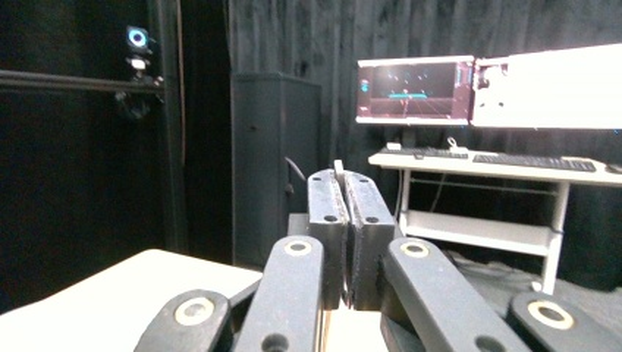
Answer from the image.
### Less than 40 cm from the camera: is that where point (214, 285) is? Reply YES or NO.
NO

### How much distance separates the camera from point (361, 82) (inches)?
74.4 in

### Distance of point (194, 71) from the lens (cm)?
155.1 cm

